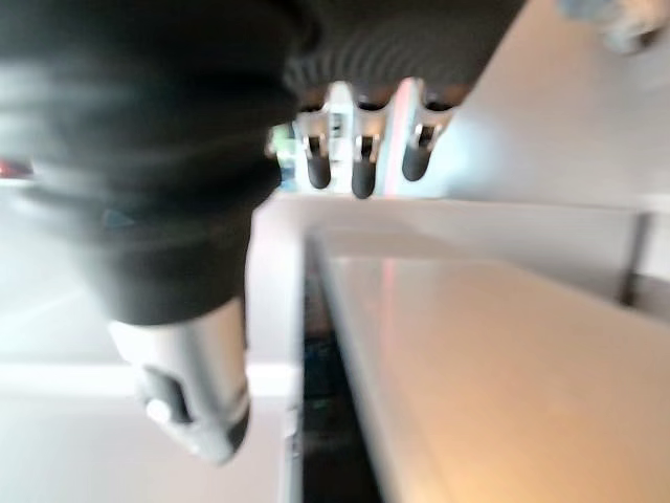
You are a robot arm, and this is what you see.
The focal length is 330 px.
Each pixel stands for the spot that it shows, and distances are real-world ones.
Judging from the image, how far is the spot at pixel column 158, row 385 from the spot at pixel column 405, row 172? 151 mm
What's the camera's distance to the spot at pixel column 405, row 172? 178 mm
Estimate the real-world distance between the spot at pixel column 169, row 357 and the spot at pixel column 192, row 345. 7 mm
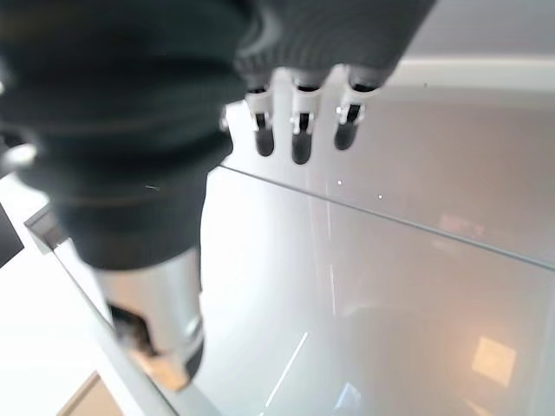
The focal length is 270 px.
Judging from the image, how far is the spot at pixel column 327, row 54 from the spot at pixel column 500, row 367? 310 mm
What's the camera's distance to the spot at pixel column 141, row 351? 77 mm
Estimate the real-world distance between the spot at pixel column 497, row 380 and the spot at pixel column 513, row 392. 13 mm
